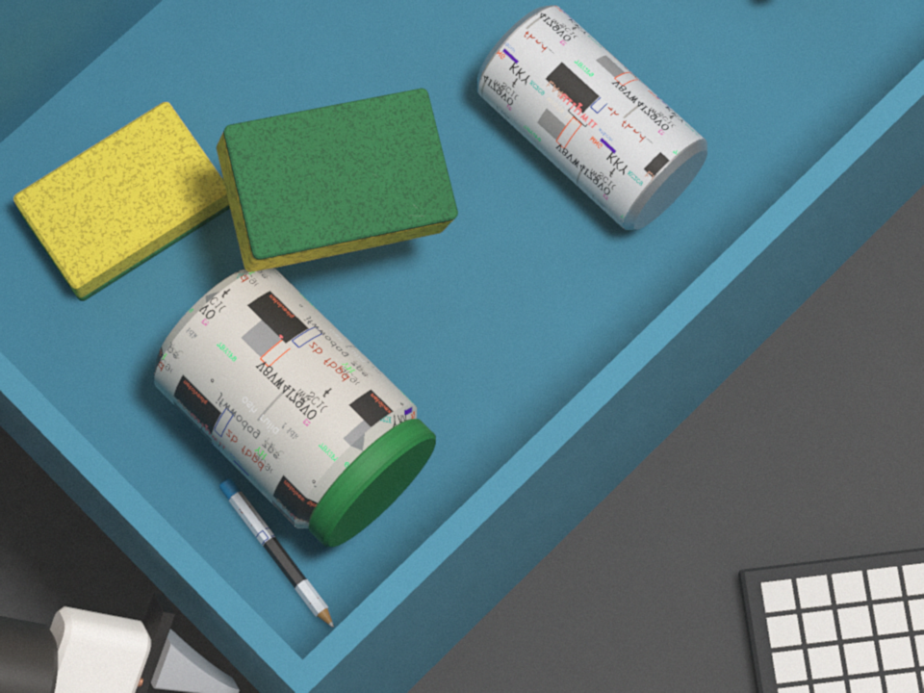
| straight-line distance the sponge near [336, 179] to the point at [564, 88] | 0.15 metres. |
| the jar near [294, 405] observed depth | 1.28 metres. |
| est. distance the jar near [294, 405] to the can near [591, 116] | 0.23 metres. |
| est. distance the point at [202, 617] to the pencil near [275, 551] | 0.11 metres. |
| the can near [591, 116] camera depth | 1.35 metres. |
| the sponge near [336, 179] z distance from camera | 1.29 metres. |
